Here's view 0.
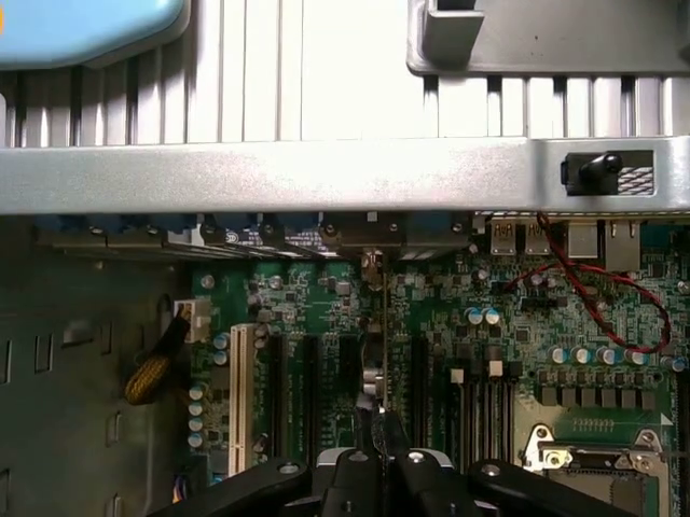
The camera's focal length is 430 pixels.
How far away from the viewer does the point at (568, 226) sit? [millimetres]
The distance between the lens and the point at (568, 226) is 211 mm.
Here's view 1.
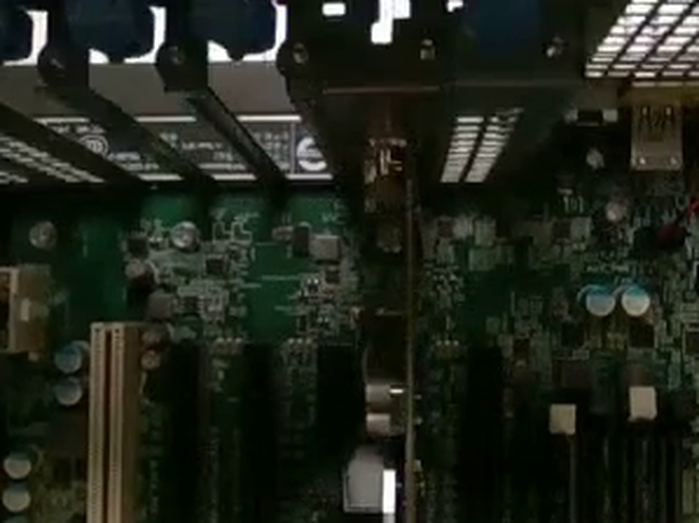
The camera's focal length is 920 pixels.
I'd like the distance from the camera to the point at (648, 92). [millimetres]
The picture puts the point at (648, 92) at a depth of 227 mm.
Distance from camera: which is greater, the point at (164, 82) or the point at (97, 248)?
Of the two, the point at (164, 82) and the point at (97, 248), the farther is the point at (97, 248).
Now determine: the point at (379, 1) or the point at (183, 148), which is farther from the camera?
In this photo, of the point at (379, 1) and the point at (183, 148), the more distant one is the point at (183, 148).
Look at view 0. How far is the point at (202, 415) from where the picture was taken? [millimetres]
From the lens, the point at (202, 415) is about 248 mm away.
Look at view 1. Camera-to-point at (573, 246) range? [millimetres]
The point at (573, 246) lies at roughly 254 mm from the camera.
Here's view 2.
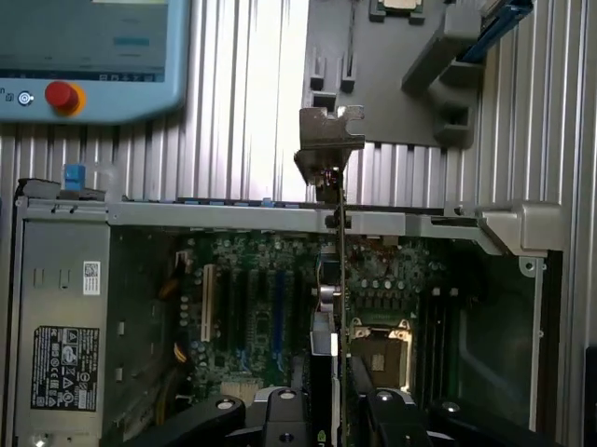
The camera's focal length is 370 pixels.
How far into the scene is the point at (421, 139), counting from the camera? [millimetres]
As far as I can tell, the point at (421, 139) is 438 mm from the camera.
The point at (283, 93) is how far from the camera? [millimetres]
The point at (283, 93) sits 443 mm from the camera.
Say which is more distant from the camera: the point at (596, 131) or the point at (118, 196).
Of the point at (596, 131) and the point at (118, 196), the camera is farther from the point at (596, 131).
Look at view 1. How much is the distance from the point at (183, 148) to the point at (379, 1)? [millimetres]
The point at (183, 148) and the point at (379, 1) are 74 mm apart.
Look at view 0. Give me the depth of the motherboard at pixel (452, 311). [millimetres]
Relative to the camera, the motherboard at pixel (452, 311) sits at a depth of 242 mm.
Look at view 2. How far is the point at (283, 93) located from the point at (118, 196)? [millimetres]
The point at (118, 196) lies at a distance from the point at (283, 93) of about 236 mm.
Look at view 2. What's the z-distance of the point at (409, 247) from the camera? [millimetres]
Along the camera's viewing axis, the point at (409, 247) is 421 mm out.
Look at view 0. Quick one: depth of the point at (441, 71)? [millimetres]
The camera is separated from the point at (441, 71) by 264 mm.
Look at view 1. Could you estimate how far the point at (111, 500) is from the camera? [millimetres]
The distance from the camera to the point at (111, 500) is 243 mm.
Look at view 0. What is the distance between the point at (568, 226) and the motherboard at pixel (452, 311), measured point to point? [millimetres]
The straight-line distance between the point at (568, 226) and the motherboard at pixel (452, 311) is 75 mm.
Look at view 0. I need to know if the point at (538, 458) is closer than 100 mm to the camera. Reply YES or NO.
NO
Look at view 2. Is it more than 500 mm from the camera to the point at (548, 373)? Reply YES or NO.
NO
